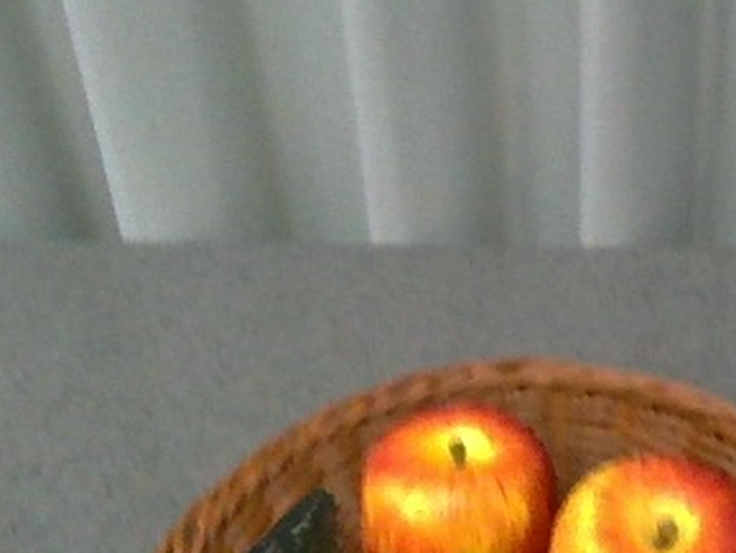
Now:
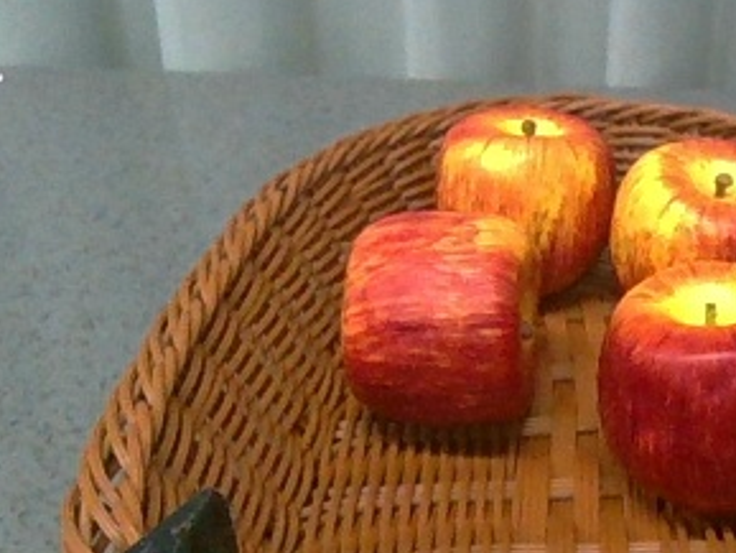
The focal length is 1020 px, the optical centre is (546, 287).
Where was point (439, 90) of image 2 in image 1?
[402, 261]
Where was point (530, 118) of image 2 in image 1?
[460, 430]
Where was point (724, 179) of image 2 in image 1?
[667, 528]
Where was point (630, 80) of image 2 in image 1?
[606, 238]
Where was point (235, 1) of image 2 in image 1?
[189, 170]
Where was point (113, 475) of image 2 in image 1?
out of view
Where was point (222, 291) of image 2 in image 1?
out of view
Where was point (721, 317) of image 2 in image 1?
out of view
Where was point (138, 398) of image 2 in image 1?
out of view
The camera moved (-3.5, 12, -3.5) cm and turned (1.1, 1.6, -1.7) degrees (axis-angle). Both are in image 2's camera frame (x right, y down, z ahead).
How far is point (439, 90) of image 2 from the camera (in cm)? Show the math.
Same point in image 1: (402, 261)
Lens distortion: small
With the camera's turn undone = (402, 261) rotated by (-1.1, -1.6, 1.7) degrees = (373, 276)
Parallax in y = 276 - 90 = 186 px
Pixels from centre = 276 - 287 = -11 px
Depth = (focal length · move down - pixels from centre · move ahead) / parallax = (1020 · 12 - (-11) · (-3.5)) / 186 = (12240 - 38.5) / 186 = 12201.5 / 186 = 65.6 cm
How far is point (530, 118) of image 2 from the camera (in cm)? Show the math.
Same point in image 1: (460, 430)
Lens distortion: small
With the camera's turn undone = (460, 430) rotated by (-1.1, -1.6, 1.7) degrees = (426, 447)
Parallax in y = 447 - 118 = 329 px
Pixels from centre = 447 - 287 = 160 px
Depth = (focal length · move down - pixels from centre · move ahead) / parallax = (1020 · 12 - 160 · (-3.5)) / 329 = (12240 - (-560)) / 329 = 12800 / 329 = 38.9 cm
